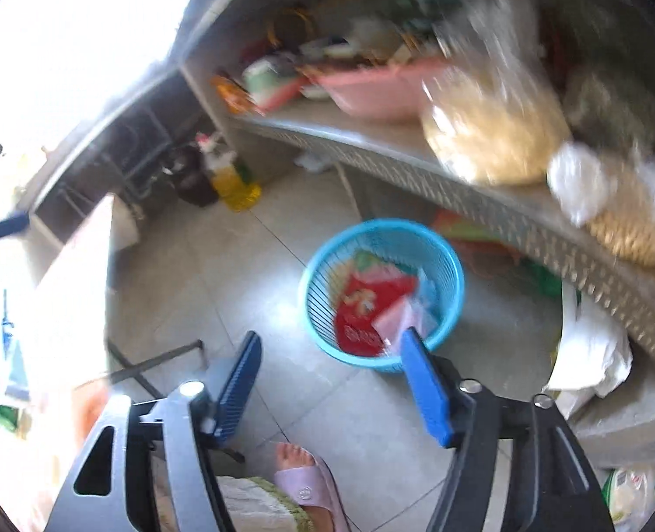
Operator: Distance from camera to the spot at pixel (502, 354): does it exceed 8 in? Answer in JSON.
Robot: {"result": true}
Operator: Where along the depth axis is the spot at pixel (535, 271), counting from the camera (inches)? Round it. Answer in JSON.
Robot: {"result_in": 19}
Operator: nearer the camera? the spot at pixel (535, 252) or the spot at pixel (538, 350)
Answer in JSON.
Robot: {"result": "spot at pixel (535, 252)"}
